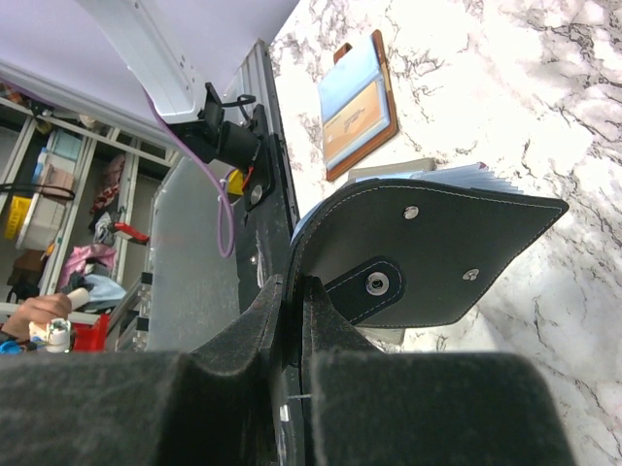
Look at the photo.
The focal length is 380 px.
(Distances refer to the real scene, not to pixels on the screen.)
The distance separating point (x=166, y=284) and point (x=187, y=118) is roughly 435 mm.
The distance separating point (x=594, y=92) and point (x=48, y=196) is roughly 2509 mm.
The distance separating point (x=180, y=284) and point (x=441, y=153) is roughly 585 mm.
